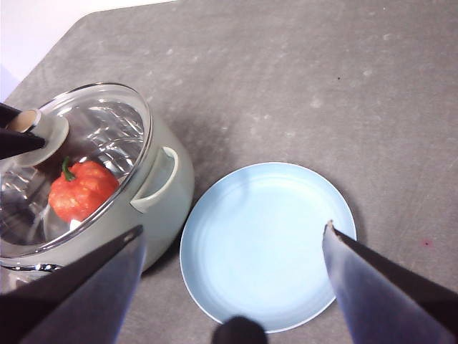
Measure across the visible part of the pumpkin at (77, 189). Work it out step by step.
Real size ≈ 7.4 cm
Edges: (57, 214), (98, 164)
Size in the image = √((98 - 57)² + (214 - 164)²) = 65 px
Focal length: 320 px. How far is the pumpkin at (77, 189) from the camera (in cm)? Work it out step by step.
Depth = focal length · real size / size in the image = 320 · 7.4 / 65 = 36.4 cm
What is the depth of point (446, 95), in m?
0.413
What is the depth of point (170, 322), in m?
0.367
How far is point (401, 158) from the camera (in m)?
0.386
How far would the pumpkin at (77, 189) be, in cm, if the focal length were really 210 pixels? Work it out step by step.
Depth = focal length · real size / size in the image = 210 · 7.4 / 65 = 23.9 cm
